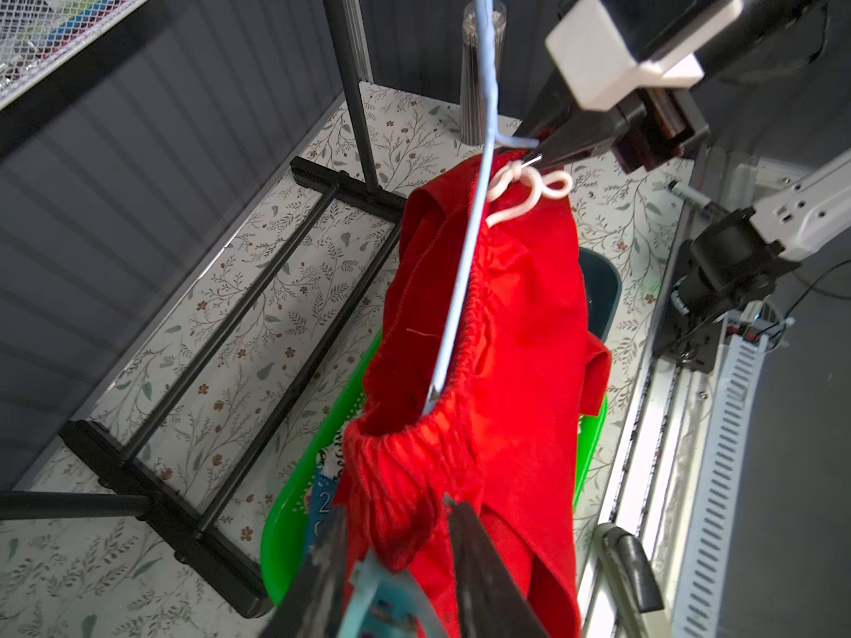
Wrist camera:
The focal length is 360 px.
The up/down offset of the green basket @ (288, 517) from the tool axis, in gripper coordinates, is 26.1 cm down.
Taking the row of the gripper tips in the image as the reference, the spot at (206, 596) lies below it.
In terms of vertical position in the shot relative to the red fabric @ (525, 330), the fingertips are further down.
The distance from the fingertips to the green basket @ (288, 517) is 34.3 cm.
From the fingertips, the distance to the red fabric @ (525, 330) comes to 12.9 cm.
